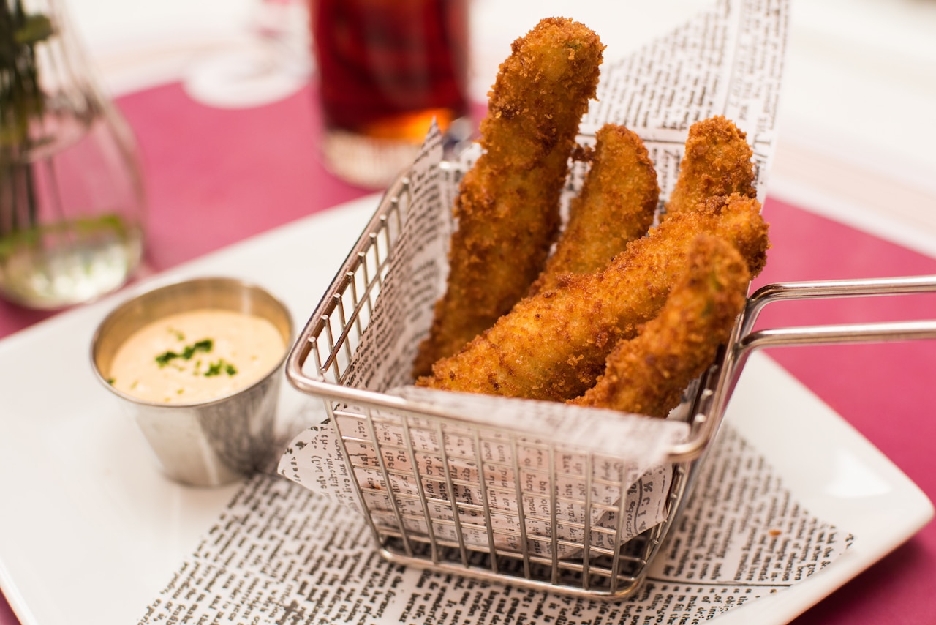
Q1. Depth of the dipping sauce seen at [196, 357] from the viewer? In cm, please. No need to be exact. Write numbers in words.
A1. thirty-eight centimetres

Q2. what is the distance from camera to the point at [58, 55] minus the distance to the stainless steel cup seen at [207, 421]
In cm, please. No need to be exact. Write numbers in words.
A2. six centimetres

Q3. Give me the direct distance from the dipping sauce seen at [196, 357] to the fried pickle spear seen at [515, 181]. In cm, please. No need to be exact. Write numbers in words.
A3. eleven centimetres

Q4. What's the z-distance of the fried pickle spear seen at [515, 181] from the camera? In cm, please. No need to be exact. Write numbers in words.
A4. thirty-six centimetres

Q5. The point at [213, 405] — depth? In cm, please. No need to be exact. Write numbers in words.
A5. thirty-five centimetres

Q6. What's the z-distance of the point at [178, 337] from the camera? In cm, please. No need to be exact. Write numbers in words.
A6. thirty-nine centimetres

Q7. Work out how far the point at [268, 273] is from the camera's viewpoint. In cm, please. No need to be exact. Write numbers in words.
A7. forty-three centimetres

